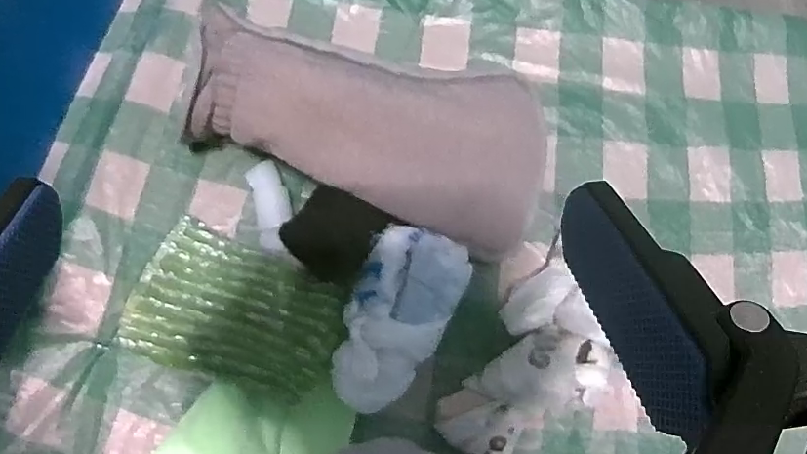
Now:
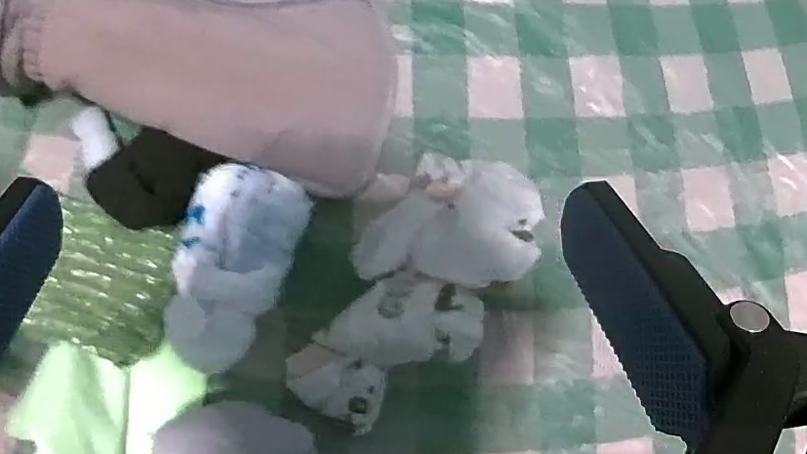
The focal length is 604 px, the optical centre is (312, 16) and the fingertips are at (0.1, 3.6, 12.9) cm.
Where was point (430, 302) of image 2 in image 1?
[572, 356]
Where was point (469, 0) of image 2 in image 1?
[608, 89]
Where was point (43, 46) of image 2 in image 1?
[237, 103]
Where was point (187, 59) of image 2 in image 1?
[377, 128]
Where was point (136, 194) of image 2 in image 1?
[320, 248]
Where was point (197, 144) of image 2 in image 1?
[378, 206]
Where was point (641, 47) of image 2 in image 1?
[747, 141]
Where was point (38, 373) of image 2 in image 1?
[196, 406]
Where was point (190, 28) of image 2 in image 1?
[377, 100]
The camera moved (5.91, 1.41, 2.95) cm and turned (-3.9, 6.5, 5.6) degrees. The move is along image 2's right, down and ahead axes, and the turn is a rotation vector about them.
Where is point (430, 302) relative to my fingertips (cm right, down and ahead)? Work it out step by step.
Match in image 1: (572, 356)
Lens distortion: too large to triangulate
Depth ≈ 21.8 cm
Right of the camera ≈ 4.7 cm
Down from the camera ≈ 11.4 cm
From the fingertips = (right, down, depth) − fingertips = (4.7, 11.4, 21.8) − (0.1, 3.6, 12.9) = (4.6, 7.8, 8.9) cm
Between the fingers? no
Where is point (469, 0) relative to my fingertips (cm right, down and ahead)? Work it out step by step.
Match in image 1: (608, 89)
Lens distortion: too large to triangulate
Depth ≈ 33.8 cm
Right of the camera ≈ 9.0 cm
Down from the camera ≈ -0.9 cm
From the fingertips = (right, down, depth) − fingertips = (9.0, -0.9, 33.8) − (0.1, 3.6, 12.9) = (8.9, -4.5, 20.9) cm
Between the fingers? no
